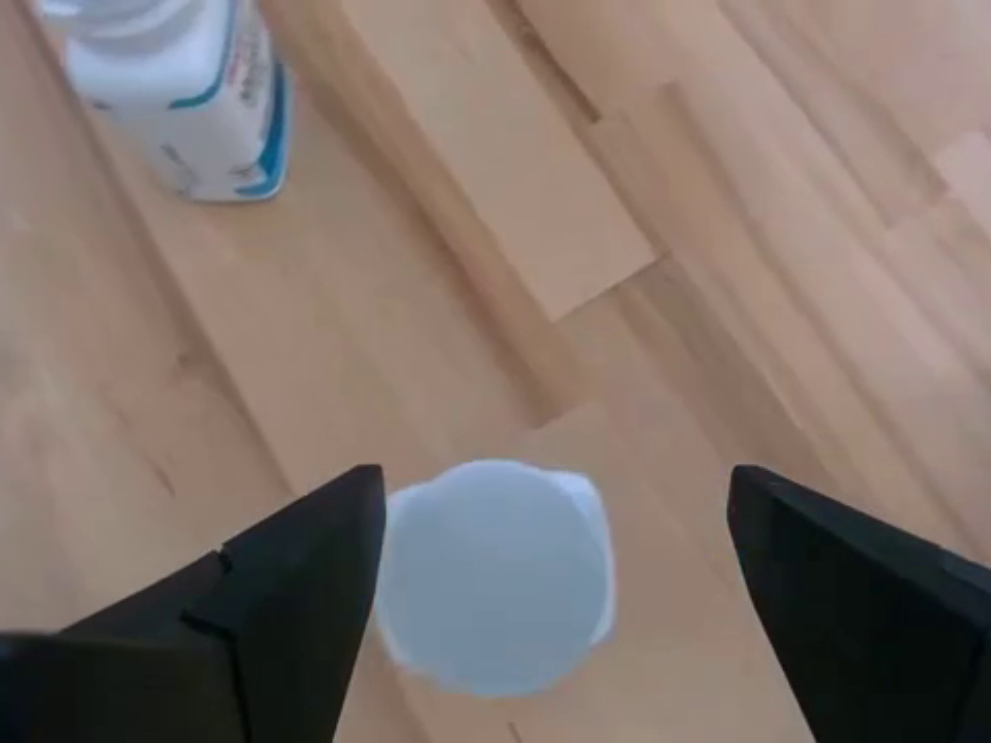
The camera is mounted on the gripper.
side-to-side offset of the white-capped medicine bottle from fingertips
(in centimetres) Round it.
left by 9 cm
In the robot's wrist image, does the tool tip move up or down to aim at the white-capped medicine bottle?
up
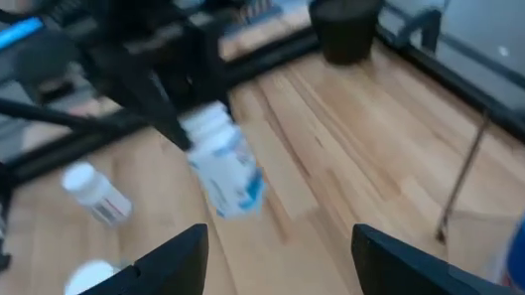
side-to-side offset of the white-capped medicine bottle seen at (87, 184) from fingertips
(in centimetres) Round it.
left by 22 cm
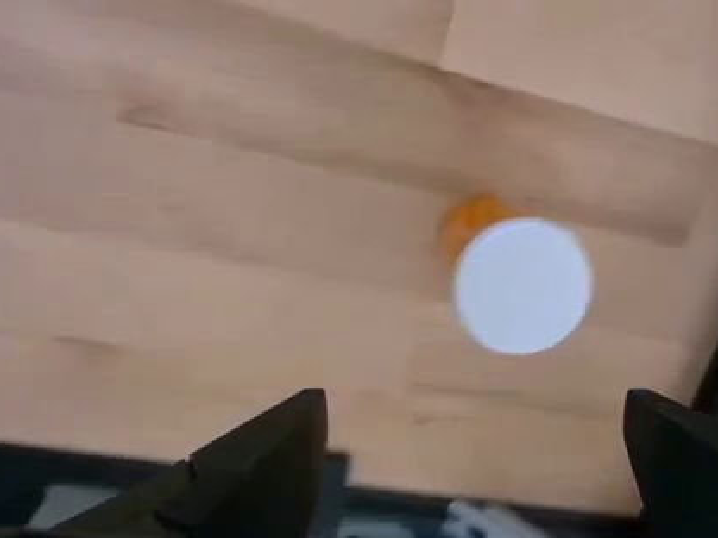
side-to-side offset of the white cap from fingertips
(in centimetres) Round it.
right by 2 cm
